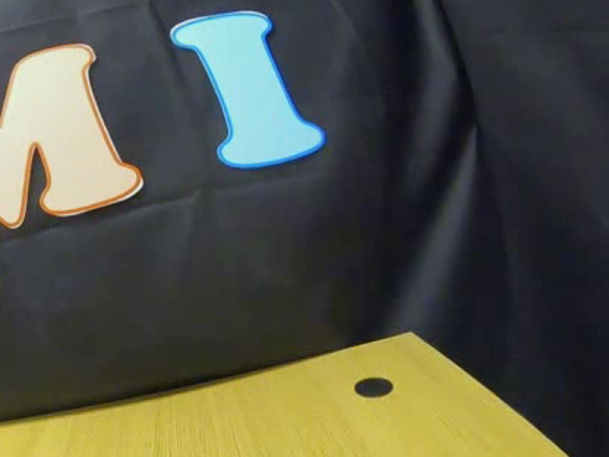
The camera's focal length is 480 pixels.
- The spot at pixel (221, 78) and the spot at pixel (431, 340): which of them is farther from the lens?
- The spot at pixel (431, 340)
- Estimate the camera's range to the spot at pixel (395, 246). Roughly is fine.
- 82 cm
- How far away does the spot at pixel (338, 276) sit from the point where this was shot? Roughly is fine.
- 77 cm
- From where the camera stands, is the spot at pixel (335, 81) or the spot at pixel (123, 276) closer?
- The spot at pixel (123, 276)
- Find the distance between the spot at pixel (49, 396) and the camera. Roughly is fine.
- 61 cm
